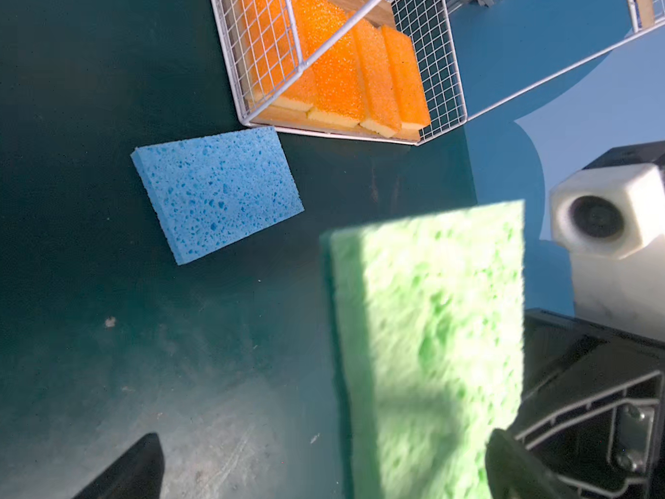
Input: Which side of centre, left or right, is the only one the blue sponge located at (x=218, y=182) is absent from?
Output: right
Input: Coming at the orange sponge located at (x=404, y=65) from the side opposite the gripper: is that from the left or right in the image?
Output: right
Input: If someone viewed this photo upside down, would the blue sponge located at (x=218, y=182) look lower than the orange sponge located at (x=404, y=65) to them?
Output: no
Input: If the two objects switched spots, which would shift left in the camera's view, the orange sponge located at (x=404, y=65) or the blue sponge located at (x=218, y=182)?
Output: the orange sponge
